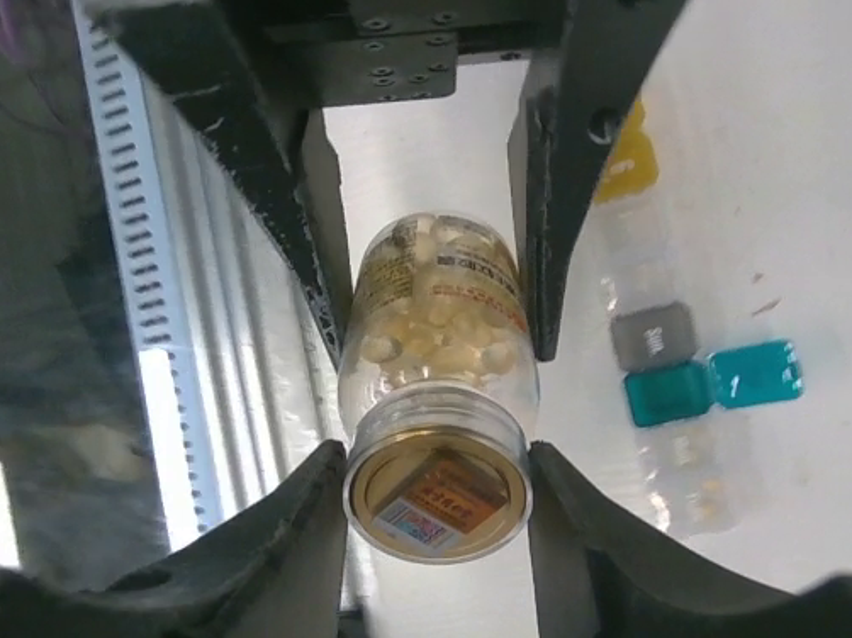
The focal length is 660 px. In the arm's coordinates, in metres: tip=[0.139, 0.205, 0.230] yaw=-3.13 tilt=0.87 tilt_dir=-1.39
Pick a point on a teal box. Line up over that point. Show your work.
Teal box: at (756, 374)
Where the gripper would land: (440, 456)
Gap right in the picture: about 0.111 m
Gap up in the picture: about 0.016 m
Picture right, in the arm's axes = (cos(yaw), sin(yaw)) = (cos(-3.13), sin(-3.13)) = (-1.000, -0.012)
Picture up, in the arm's axes = (-sin(yaw), cos(yaw)) = (0.012, -1.000)
Move = gap right * picture right + gap up * picture up = 0.111 * (-1.000, -0.012) + 0.016 * (0.012, -1.000) = (-0.111, -0.017) m
New position = tip + move = (0.139, 0.205) + (-0.111, -0.017) = (0.028, 0.188) m
Distance to move = sqrt((-0.111)^2 + (-0.017)^2) = 0.112 m
Lined up already (within 0.02 m)? 0.112 >= 0.02, so no
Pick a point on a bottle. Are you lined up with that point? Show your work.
Bottle: at (438, 380)
Where the gripper would land: (440, 456)
Gap right in the picture: about 0.001 m
Gap up in the picture: about 0.017 m
Picture right, in the arm's axes = (cos(yaw), sin(yaw)) = (cos(-3.13), sin(-3.13)) = (-1.000, -0.012)
Picture up, in the arm's axes = (-sin(yaw), cos(yaw)) = (0.012, -1.000)
Move = gap right * picture right + gap up * picture up = 0.001 * (-1.000, -0.012) + 0.017 * (0.012, -1.000) = (-0.001, -0.017) m
New position = tip + move = (0.139, 0.205) + (-0.001, -0.017) = (0.138, 0.188) m
Distance to move = sqrt((-0.001)^2 + (-0.017)^2) = 0.017 m
Lined up (within 0.02 m)? 0.017 < 0.02, so yes
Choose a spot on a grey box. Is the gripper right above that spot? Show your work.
Grey box: at (654, 338)
Where the gripper would land: (440, 456)
Gap right in the picture: about 0.066 m
Gap up in the picture: about 0.032 m
Picture right, in the arm's axes = (cos(yaw), sin(yaw)) = (cos(-3.13), sin(-3.13)) = (-1.000, -0.012)
Picture up, in the arm's axes = (-sin(yaw), cos(yaw)) = (0.012, -1.000)
Move = gap right * picture right + gap up * picture up = 0.066 * (-1.000, -0.012) + 0.032 * (0.012, -1.000) = (-0.066, -0.033) m
New position = tip + move = (0.139, 0.205) + (-0.066, -0.033) = (0.073, 0.172) m
Distance to move = sqrt((-0.066)^2 + (-0.033)^2) = 0.074 m
Lined up (within 0.02 m)? 0.074 >= 0.02, so no
